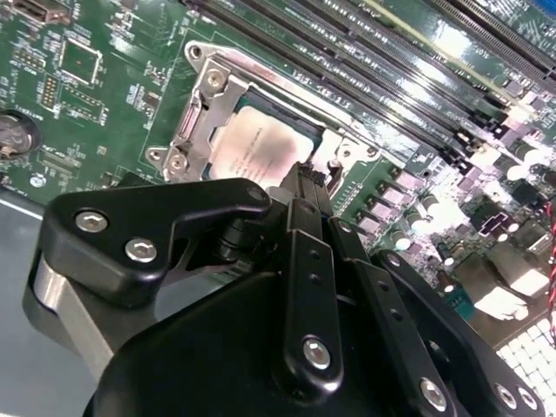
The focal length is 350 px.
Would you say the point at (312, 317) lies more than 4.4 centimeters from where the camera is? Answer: Yes.
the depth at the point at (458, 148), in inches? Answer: 6.3 inches, roughly.
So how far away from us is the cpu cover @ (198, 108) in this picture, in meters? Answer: About 0.157 meters.
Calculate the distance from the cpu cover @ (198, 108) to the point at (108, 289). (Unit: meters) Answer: The distance is about 0.107 meters.
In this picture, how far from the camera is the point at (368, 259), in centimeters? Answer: The depth is 11.7 centimeters.
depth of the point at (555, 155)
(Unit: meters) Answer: I'd say 0.168 meters.
